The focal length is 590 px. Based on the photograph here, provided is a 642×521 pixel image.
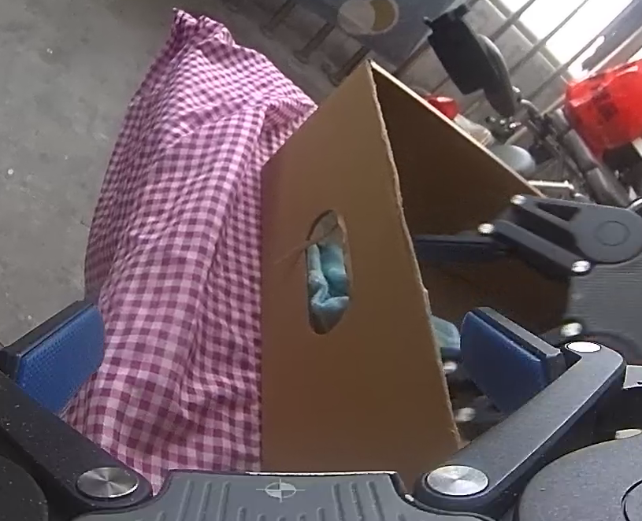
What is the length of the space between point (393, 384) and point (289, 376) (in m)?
0.074

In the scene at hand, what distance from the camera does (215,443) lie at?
269 mm

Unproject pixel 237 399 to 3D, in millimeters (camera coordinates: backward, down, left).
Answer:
(-293, 71, 41)

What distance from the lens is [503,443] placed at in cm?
7.4

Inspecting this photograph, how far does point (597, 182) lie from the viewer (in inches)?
52.05

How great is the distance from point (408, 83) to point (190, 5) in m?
0.771

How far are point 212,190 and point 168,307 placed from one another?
80mm

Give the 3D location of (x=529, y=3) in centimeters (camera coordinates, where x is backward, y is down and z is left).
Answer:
(-169.2, -80.2, -68.7)

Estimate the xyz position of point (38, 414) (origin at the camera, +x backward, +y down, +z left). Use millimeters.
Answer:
(-77, 23, 40)

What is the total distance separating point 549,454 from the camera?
0.073 metres

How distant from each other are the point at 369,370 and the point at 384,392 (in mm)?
15

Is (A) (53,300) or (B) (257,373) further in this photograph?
(A) (53,300)

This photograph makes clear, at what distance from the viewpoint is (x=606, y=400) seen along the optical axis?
0.086 m

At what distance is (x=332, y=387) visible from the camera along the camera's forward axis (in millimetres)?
262

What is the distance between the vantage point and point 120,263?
1.020ft

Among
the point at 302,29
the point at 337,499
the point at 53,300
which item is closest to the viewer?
the point at 337,499

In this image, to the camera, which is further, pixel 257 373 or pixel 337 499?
pixel 257 373

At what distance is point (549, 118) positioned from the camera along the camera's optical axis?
1.548 m

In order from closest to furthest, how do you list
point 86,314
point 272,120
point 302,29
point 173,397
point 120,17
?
point 86,314, point 173,397, point 272,120, point 120,17, point 302,29

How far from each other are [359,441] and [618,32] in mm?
1964

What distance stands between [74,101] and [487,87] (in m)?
0.947

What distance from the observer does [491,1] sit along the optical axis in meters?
1.703

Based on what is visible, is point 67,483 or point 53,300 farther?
point 53,300
